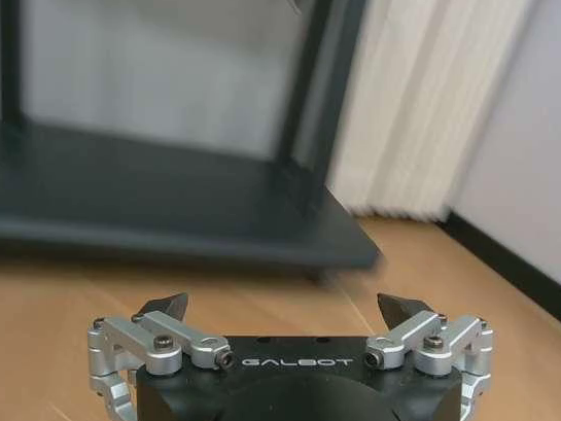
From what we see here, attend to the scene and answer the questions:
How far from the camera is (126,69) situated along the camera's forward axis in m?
0.698

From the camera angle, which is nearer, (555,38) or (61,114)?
(61,114)

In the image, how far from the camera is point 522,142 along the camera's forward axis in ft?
2.670

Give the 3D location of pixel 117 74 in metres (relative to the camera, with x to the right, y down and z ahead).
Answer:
(-0.288, -0.241, 0.697)

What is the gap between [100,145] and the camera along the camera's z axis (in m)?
0.714

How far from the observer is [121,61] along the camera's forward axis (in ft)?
2.267

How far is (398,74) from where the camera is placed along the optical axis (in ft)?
2.541

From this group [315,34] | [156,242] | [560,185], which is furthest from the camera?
[560,185]

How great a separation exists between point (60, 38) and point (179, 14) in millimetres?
203

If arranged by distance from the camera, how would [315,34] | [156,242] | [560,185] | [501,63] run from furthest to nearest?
[501,63], [560,185], [315,34], [156,242]

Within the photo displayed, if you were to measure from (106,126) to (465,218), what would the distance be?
30.58 inches

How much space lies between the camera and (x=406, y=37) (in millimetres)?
750

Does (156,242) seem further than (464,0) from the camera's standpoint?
No

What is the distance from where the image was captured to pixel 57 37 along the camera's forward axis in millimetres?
648

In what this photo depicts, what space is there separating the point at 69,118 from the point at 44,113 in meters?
0.039

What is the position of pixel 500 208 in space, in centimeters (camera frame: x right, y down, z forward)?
(45.3, -0.4, 84.3)

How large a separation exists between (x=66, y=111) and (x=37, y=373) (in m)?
0.502

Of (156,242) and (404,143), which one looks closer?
(156,242)

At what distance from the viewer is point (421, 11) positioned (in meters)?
0.741

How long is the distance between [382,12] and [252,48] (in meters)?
0.241

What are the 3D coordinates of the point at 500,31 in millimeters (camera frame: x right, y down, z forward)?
(428, -350, 794)

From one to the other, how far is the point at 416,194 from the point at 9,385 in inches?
30.93

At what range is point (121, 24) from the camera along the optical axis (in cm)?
66.9
